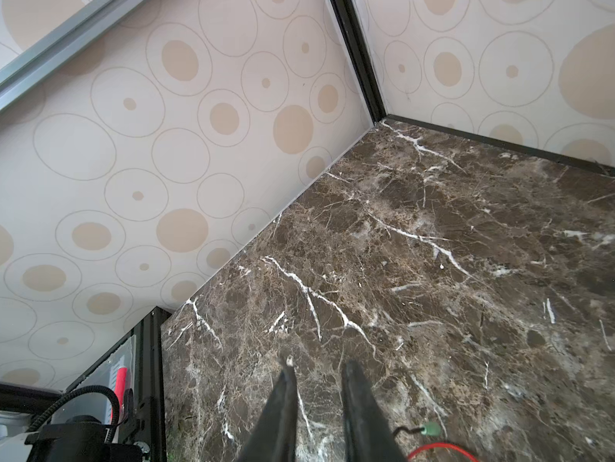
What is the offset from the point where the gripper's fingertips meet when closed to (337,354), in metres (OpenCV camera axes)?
(0.039, 0.111, 0.265)

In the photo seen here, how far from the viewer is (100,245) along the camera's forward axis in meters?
0.542

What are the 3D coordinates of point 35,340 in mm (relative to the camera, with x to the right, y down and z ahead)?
(-560, 211, 569)

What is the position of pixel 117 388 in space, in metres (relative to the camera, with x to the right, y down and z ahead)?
(-0.371, 0.288, 0.532)

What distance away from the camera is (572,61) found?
30.2 cm

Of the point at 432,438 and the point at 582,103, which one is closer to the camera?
the point at 432,438

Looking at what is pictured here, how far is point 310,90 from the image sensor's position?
1.954 ft

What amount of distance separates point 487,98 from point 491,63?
0.054 metres

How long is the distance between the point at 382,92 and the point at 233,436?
714 mm

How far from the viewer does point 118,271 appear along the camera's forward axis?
0.582 m

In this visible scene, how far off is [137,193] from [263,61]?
35.4 centimetres

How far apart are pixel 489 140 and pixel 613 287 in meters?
0.285

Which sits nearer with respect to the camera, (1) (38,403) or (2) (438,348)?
(2) (438,348)

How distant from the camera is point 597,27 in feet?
0.876

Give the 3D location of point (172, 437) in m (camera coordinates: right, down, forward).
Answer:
(-0.213, 0.305, 0.424)

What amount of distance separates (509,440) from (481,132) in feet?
1.485

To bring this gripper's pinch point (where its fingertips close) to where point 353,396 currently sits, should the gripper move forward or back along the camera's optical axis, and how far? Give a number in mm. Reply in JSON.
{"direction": "back", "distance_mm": 20}

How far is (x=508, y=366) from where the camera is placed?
10.25 inches

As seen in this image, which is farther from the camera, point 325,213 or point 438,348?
point 325,213

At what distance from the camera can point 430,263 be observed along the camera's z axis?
0.364 meters

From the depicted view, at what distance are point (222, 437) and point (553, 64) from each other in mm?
657

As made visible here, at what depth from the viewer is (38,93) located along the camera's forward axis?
0.412 meters

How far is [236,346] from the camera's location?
0.461 m

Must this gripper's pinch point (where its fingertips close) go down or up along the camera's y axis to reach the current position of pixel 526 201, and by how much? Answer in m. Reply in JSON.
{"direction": "up", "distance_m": 0.087}

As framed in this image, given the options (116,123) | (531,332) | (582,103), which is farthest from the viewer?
(116,123)

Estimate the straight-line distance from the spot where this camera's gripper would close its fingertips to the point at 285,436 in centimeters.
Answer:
3.0

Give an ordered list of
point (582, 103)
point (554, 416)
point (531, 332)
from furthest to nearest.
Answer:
point (582, 103) → point (531, 332) → point (554, 416)
